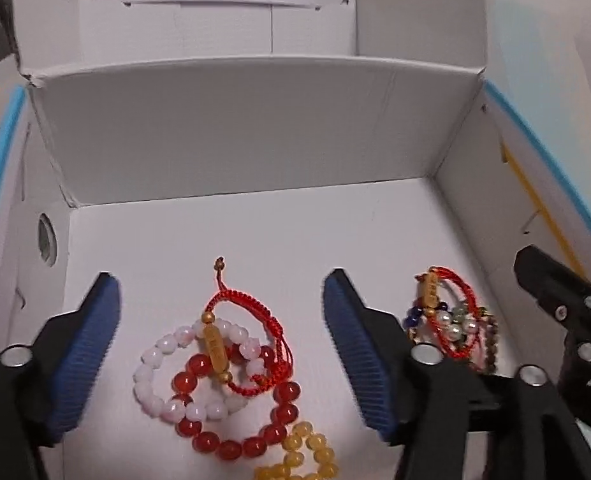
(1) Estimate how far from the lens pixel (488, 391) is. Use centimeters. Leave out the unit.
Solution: 7.8
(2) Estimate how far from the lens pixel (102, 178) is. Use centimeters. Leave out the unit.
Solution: 25.0
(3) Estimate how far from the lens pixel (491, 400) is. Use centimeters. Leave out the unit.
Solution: 7.6
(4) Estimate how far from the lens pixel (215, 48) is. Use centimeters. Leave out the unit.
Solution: 40.2
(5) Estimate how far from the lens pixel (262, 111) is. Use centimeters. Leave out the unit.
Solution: 24.5
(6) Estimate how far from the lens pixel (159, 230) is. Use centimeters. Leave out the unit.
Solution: 27.2
